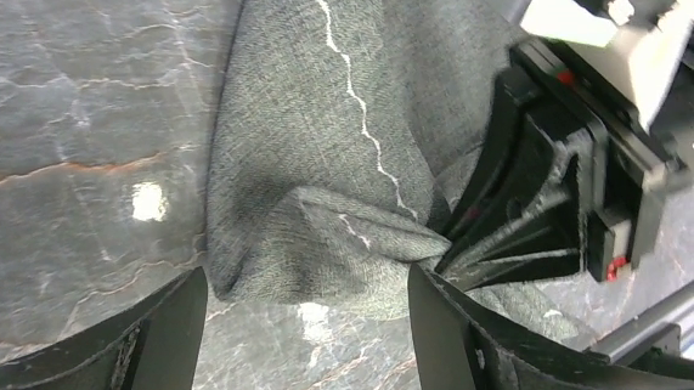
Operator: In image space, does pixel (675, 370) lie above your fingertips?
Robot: No.
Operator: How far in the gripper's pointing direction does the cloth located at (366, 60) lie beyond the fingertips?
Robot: About 107 mm along the axis.
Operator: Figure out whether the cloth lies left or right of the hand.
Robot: Right, no doubt.
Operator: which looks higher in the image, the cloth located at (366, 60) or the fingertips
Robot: The cloth located at (366, 60) is higher in the image.
